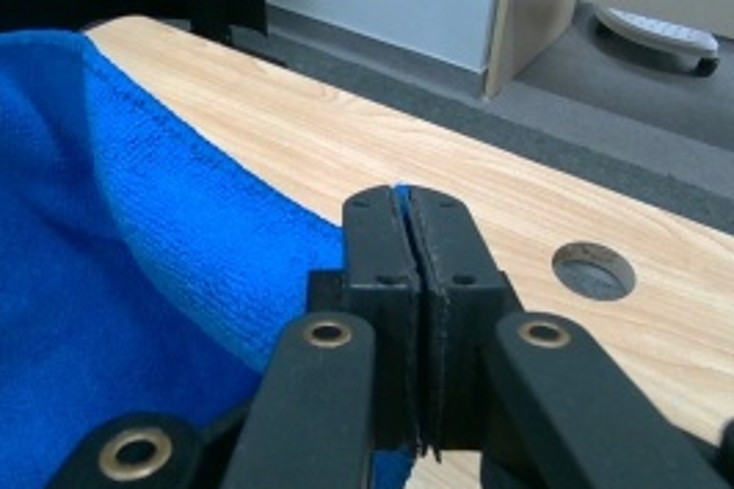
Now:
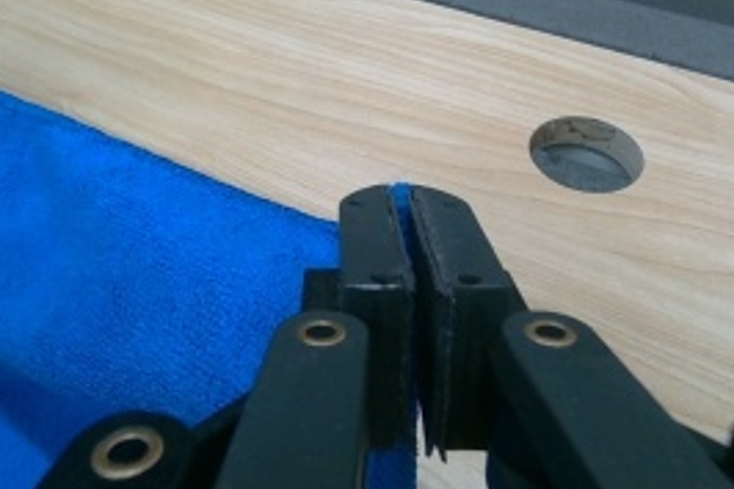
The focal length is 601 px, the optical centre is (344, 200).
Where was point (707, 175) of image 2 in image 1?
[681, 295]
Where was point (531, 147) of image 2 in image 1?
[553, 262]
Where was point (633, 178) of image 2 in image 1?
[627, 292]
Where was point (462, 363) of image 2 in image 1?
on the gripper
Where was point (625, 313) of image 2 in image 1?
hidden
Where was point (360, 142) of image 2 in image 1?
hidden
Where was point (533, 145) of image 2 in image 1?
[555, 260]
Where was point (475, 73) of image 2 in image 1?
[514, 201]
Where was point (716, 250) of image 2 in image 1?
[682, 349]
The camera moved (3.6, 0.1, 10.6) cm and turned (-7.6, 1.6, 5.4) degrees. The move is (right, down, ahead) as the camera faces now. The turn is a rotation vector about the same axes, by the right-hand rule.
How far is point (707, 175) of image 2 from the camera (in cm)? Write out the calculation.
In image 1: (681, 295)
Lens distortion: small
With the camera's turn undone = (681, 295) rotated by (7.6, -1.6, -5.4) degrees = (660, 183)
Parallax in x = 660 − 707 = -47 px
Pixels from centre = 660 − 344 = 316 px
Depth = (focal length × move right − pixels from centre × move ahead) / parallax = (601 × 3.6 − 316 × 10.6) / (-47) = (2163.6 − 3349.6) / (-47) = -1186 / (-47) = 25.2 cm
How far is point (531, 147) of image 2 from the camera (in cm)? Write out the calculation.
In image 1: (553, 262)
Lens distortion: small
With the camera's turn undone = (553, 262) rotated by (7.6, -1.6, -5.4) degrees = (535, 163)
Parallax in y = 163 − 147 = 16 px
Pixels from centre = 163 − 200 = -37 px
Depth = (focal length × move down − pixels from centre × move ahead) / parallax = (601 × 0.1 − (-37) × 10.6) / 16 = (60.1 − (-392.2)) / 16 = 452.3 / 16 = 28.3 cm
